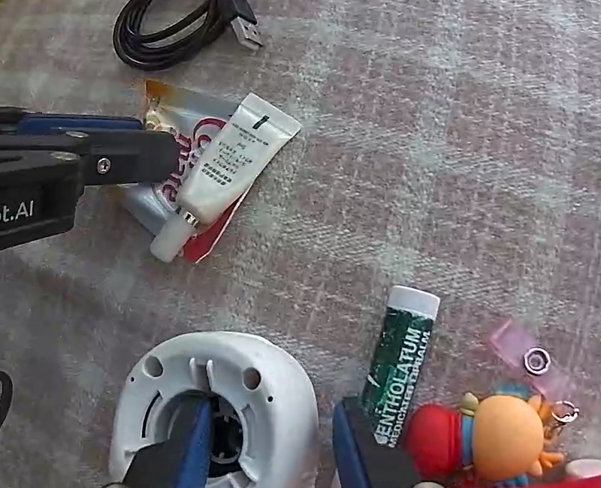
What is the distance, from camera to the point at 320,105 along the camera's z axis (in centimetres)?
16.6

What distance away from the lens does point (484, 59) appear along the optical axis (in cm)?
15.7

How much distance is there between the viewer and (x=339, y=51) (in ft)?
0.557

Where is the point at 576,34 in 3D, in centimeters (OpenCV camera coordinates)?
(11.4, -8.9, 15.2)

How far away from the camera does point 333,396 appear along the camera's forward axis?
5.68 inches

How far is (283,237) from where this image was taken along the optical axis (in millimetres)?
159

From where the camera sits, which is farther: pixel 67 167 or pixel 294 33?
pixel 294 33

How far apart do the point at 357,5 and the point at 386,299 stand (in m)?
0.120

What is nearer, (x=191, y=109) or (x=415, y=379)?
(x=415, y=379)

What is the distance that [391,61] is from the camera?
6.48 inches

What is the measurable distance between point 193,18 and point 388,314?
0.146 meters

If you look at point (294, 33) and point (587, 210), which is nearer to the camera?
point (587, 210)

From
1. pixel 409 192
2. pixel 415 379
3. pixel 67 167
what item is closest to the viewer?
pixel 67 167

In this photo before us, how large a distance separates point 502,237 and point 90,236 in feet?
0.512

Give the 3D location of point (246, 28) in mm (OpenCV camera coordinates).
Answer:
(-20, -86, 169)

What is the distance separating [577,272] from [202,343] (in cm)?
12.2

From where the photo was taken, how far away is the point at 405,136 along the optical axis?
158 millimetres

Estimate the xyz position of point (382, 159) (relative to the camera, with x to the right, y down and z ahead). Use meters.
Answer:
(0.028, -0.030, 0.158)

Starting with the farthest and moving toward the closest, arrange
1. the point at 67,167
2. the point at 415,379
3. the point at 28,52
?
the point at 28,52, the point at 415,379, the point at 67,167

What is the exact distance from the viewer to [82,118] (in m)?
0.149

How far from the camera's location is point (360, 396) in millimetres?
142

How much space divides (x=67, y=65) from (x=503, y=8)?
20.4 cm

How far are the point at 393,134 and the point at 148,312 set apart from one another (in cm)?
11.0
